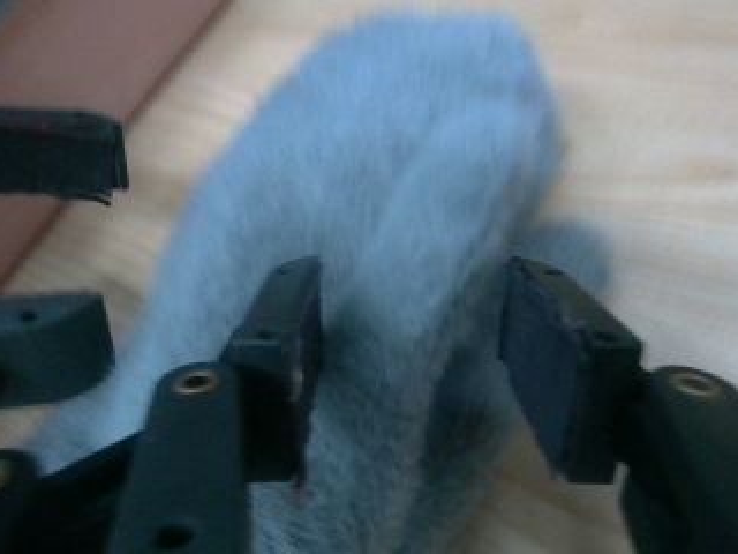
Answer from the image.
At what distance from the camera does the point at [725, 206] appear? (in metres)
approx. 0.148 m
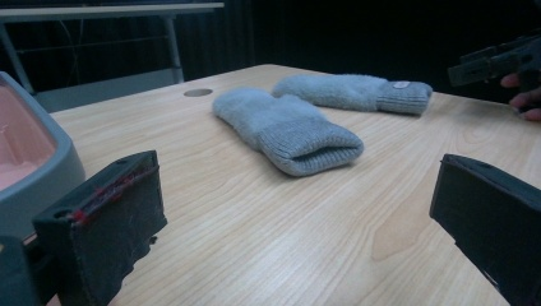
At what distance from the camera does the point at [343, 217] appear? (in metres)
approx. 0.193 m
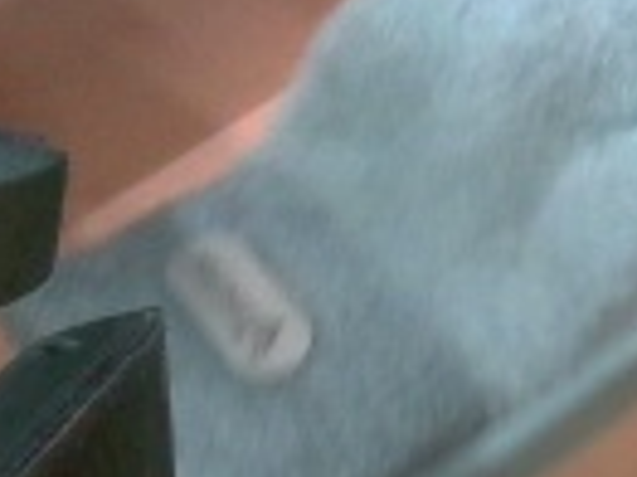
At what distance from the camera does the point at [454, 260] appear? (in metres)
approx. 0.207 m
